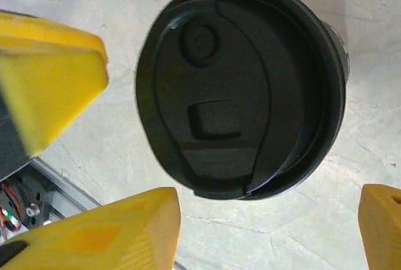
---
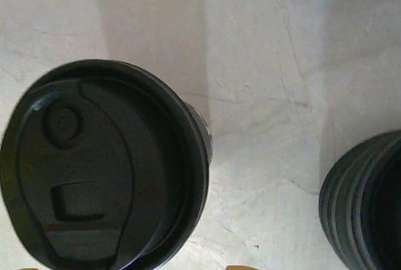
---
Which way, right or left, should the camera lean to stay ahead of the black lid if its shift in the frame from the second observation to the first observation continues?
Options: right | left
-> right
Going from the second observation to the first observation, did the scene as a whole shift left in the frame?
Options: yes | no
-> no
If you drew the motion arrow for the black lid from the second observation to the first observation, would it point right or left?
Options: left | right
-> right
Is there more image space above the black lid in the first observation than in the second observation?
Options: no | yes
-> no
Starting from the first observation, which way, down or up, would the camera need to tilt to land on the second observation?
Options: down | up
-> up
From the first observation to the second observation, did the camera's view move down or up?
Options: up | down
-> up
